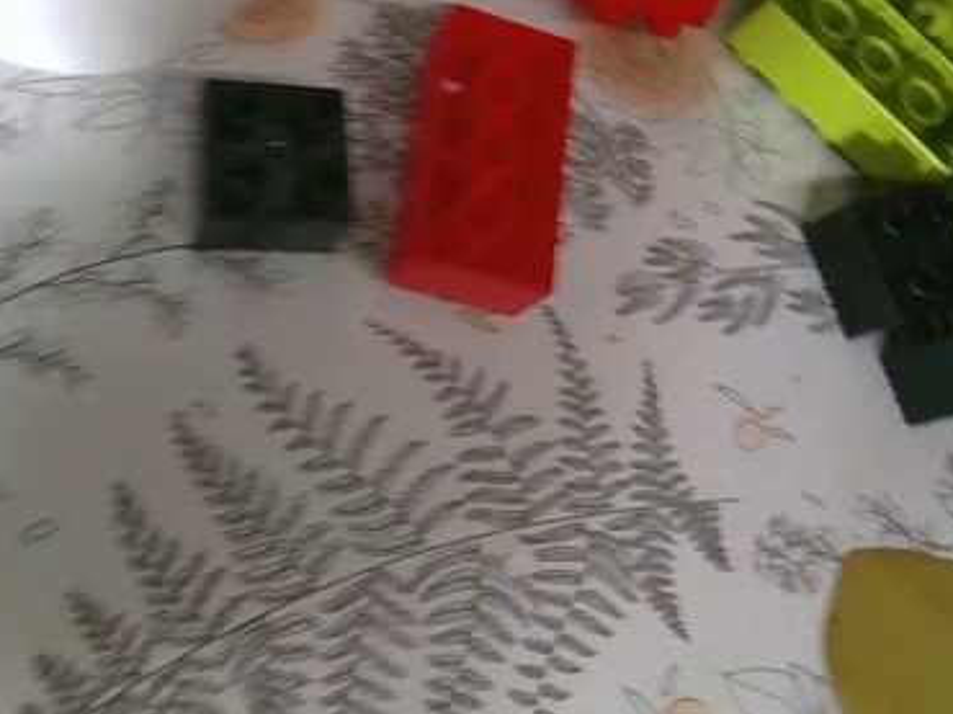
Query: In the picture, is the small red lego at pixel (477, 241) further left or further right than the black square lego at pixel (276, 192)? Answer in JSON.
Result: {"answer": "right"}
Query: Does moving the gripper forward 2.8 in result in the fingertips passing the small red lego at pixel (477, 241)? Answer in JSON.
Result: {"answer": false}
